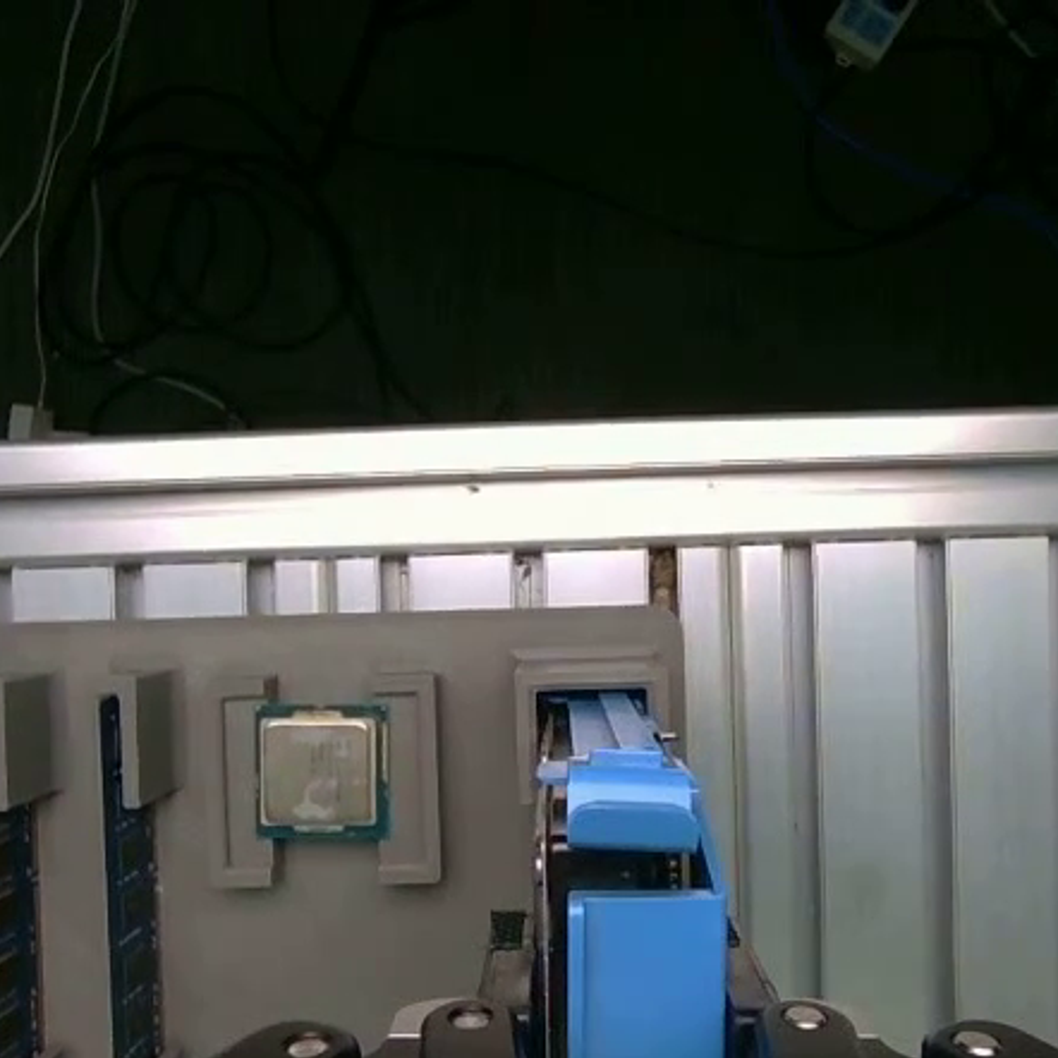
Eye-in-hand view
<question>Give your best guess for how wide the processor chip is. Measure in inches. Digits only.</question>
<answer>1.4</answer>
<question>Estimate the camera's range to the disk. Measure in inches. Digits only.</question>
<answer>4.7</answer>
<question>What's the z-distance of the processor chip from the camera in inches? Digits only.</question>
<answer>10.3</answer>
